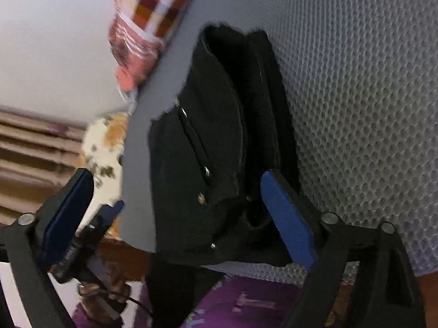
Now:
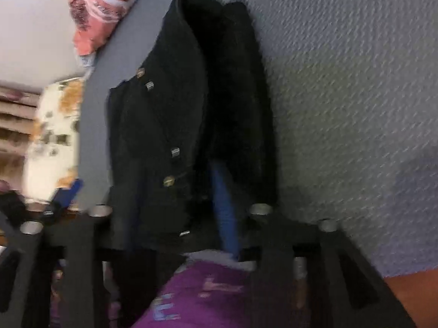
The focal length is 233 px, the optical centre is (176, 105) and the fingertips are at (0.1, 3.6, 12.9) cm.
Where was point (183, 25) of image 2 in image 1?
[210, 57]
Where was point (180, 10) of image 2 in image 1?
[206, 42]
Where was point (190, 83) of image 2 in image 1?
[219, 107]
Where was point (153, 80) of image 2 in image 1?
[189, 108]
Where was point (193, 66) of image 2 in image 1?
[221, 92]
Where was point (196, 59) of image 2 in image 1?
[222, 85]
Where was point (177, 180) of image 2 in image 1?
[211, 197]
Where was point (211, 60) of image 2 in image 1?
[239, 87]
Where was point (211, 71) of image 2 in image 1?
[237, 95]
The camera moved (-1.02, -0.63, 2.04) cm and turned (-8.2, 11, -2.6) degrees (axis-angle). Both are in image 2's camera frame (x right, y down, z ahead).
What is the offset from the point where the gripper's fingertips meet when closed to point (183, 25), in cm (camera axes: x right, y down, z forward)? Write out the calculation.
Same point in image 1: (210, 57)
Lens distortion: small
Corrected for the turn = (210, 57) rotated by (8.2, -11, 2.6) degrees = (168, 22)
Shift in x = 168 − 183 = -15 px
Pixels from centre = 168 − 176 = -8 px
Depth = (focal length × move right − pixels from centre × move ahead) ÷ shift = (233 × (-1.02) − (-8) × 2.04) ÷ (-15) = (-237.66 − (-16.32)) ÷ (-15) = -221.34 ÷ (-15) = 14.8 cm
Right of the camera ≈ 0.4 cm
Down from the camera ≈ -5.3 cm
From the fingertips = (right, down, depth) − fingertips = (0.4, -5.3, 14.8) − (0.1, 3.6, 12.9) = (0.3, -8.9, 1.9) cm
Would the fingertips close on that exact spot? no
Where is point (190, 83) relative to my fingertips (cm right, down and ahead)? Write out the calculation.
Same point in image 1: (219, 107)
Lens distortion: small
Corrected for the turn = (219, 107) rotated by (8.2, -11, 2.6) degrees = (175, 75)
Shift in x = 175 − 190 = -15 px
Pixels from centre = 175 − 176 = -1 px
Depth = (focal length × move right − pixels from centre × move ahead) ÷ shift = (233 × (-1.02) − (-1) × 2.04) ÷ (-15) = (-237.66 − (-2.04)) ÷ (-15) = -235.62 ÷ (-15) = 15.7 cm
Right of the camera = (x − centre x) × depth ÷ focal length = (190 − 176) × 15.7 ÷ 233 = 0.9 cm
Down from the camera = (y − centre y) × depth ÷ focal length = (83 − 105) × 15.7 ÷ 233 = -1.5 cm
From the fingertips = (right, down, depth) − fingertips = (0.9, -1.5, 15.7) − (0.1, 3.6, 12.9) = (0.8, -5.1, 2.8) cm
Would the fingertips close on that exact spot? no
